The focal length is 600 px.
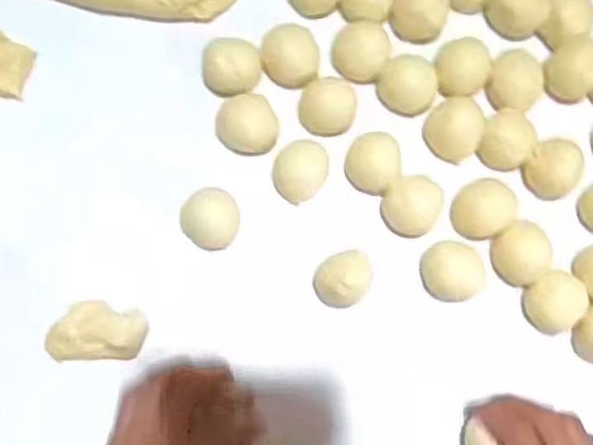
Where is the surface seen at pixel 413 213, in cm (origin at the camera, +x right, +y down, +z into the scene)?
(9.0, -0.7, 46.2)

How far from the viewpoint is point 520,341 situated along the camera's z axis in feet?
1.701

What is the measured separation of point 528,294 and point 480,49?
0.197 m

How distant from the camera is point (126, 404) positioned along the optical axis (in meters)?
0.428

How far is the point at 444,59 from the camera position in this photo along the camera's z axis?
1.588ft

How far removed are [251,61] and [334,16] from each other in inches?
3.29

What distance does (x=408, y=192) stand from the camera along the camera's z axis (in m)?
0.461

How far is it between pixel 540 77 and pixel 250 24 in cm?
23.7

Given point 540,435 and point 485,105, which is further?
point 485,105

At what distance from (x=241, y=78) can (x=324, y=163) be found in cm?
9.3

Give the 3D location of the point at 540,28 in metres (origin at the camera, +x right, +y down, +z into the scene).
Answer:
(0.200, -0.159, 0.492)

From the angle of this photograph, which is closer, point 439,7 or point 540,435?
point 540,435

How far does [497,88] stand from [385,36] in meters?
0.099

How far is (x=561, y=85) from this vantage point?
49.0 cm

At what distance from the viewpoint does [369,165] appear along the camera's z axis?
1.530 feet

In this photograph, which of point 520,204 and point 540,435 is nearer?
point 540,435

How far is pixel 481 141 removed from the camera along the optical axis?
0.471 meters

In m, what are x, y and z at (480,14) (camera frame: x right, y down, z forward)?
(0.151, -0.171, 0.496)

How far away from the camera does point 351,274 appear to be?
43.3 centimetres

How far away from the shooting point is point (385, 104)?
487mm

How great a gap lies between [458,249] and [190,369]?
215 millimetres
